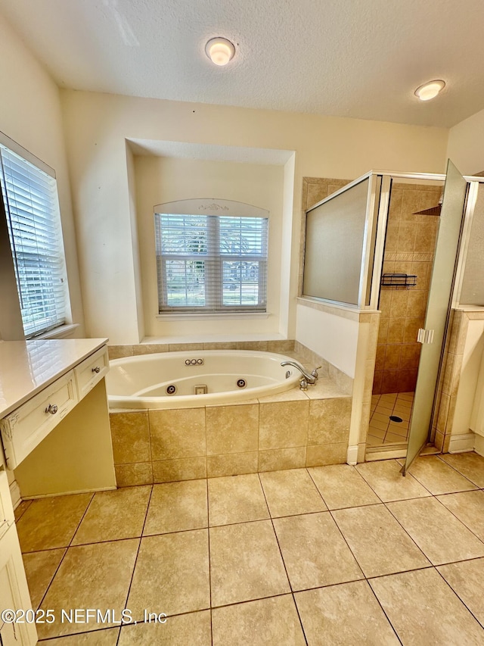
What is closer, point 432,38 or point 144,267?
point 432,38

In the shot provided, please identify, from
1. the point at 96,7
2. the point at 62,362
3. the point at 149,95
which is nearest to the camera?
the point at 62,362

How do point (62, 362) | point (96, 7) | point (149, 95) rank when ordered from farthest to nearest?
point (149, 95) > point (96, 7) > point (62, 362)

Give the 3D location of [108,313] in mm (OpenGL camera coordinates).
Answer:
(-1188, 81, -2299)

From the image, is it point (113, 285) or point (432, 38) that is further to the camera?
point (113, 285)

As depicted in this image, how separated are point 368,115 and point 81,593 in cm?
353

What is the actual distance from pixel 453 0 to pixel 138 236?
2471 mm

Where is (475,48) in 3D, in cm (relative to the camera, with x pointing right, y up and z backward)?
(140, 164, -155)

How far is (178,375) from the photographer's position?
91.4 inches

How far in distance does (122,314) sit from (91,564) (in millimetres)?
1696

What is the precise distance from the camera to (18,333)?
1.50 metres

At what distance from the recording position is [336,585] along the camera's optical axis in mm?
1047

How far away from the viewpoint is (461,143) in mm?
2318

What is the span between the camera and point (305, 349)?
2355 mm

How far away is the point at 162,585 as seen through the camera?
1.04m

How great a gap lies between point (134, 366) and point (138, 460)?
869mm

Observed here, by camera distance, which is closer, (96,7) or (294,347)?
(96,7)

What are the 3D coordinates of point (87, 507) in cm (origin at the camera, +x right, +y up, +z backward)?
(-84, -99, -140)

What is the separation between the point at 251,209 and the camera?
2.58 metres

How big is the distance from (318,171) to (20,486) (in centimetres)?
310

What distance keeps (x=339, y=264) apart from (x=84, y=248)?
6.79ft

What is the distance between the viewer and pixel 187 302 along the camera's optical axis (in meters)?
2.66

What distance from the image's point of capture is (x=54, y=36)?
59.5 inches
